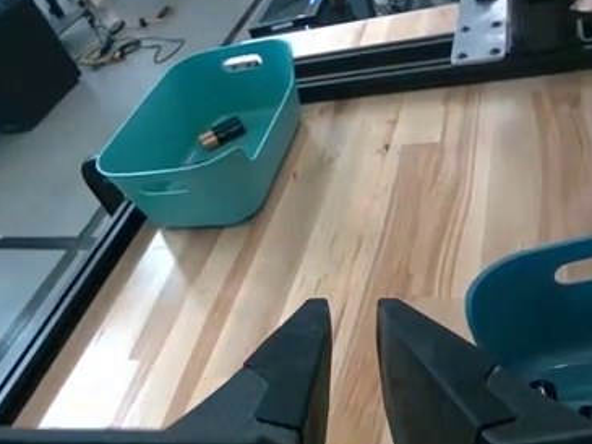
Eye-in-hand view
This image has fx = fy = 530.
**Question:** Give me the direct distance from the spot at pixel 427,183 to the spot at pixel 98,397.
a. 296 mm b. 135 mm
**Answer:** a. 296 mm

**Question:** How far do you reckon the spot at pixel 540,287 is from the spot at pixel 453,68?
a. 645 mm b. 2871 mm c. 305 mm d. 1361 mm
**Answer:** c. 305 mm

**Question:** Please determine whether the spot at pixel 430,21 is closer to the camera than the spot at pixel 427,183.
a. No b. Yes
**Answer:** a. No

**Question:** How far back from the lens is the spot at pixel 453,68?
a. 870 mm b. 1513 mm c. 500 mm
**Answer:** c. 500 mm

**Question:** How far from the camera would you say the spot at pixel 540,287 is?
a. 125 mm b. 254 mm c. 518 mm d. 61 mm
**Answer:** b. 254 mm

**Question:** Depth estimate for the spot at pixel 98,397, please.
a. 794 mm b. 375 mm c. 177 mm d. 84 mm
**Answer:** b. 375 mm

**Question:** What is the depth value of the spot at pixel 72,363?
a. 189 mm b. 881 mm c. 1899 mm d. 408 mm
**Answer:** d. 408 mm

